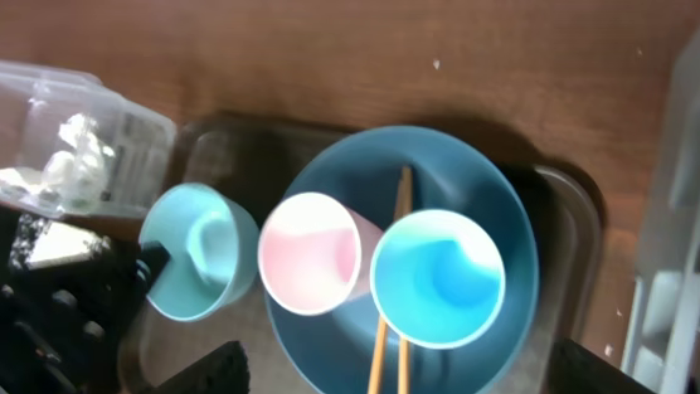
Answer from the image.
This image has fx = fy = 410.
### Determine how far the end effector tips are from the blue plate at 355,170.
0.246 m.

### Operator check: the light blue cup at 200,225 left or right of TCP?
Left.

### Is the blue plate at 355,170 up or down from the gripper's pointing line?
Down.

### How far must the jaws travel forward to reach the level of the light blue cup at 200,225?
0.296 m.

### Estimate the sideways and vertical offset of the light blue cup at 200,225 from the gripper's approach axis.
Left 0.190 m, down 0.099 m.

